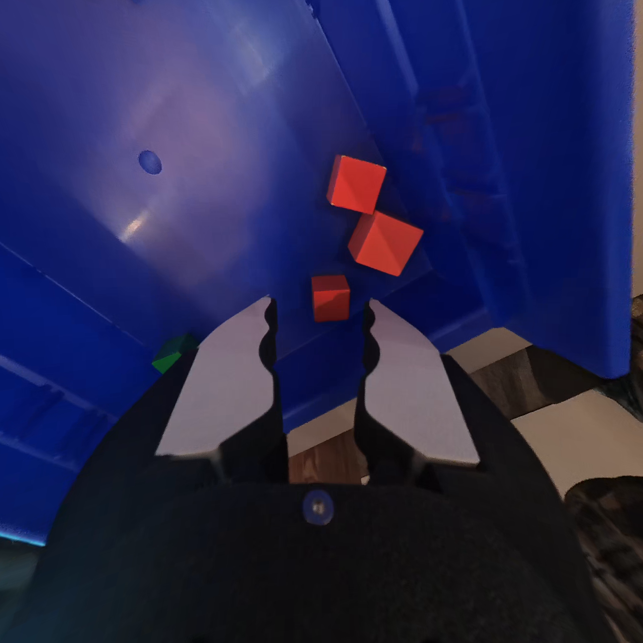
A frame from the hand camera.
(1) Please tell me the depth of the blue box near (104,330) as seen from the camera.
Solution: The camera is 16.4 centimetres from the blue box near (104,330).
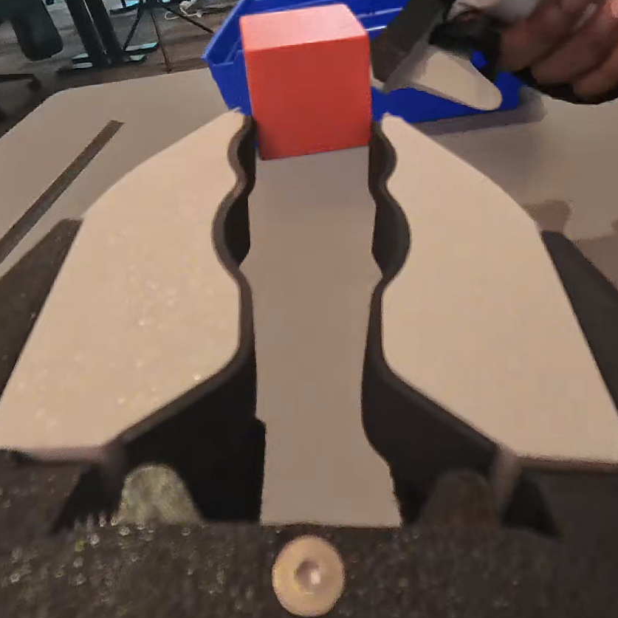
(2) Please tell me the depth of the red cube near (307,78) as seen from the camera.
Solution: The camera is 11.4 centimetres from the red cube near (307,78).
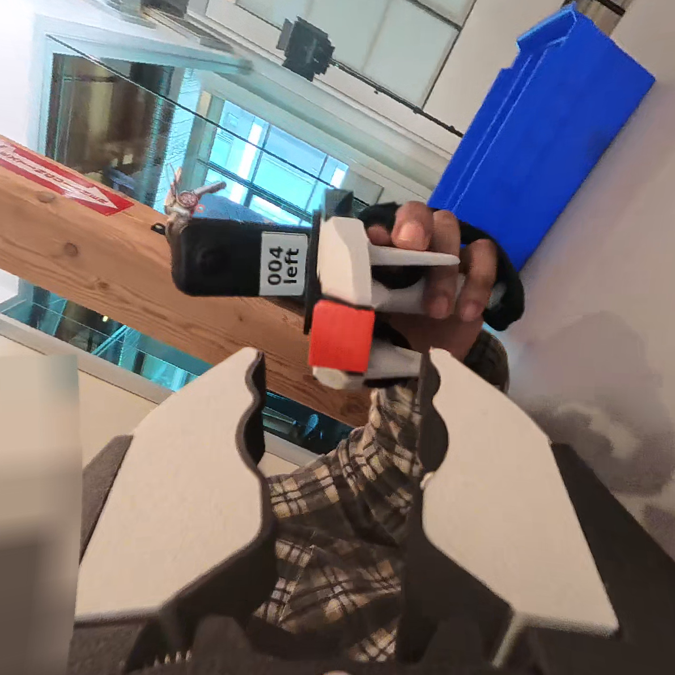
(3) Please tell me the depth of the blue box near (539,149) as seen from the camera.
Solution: The camera is 45.9 centimetres from the blue box near (539,149).
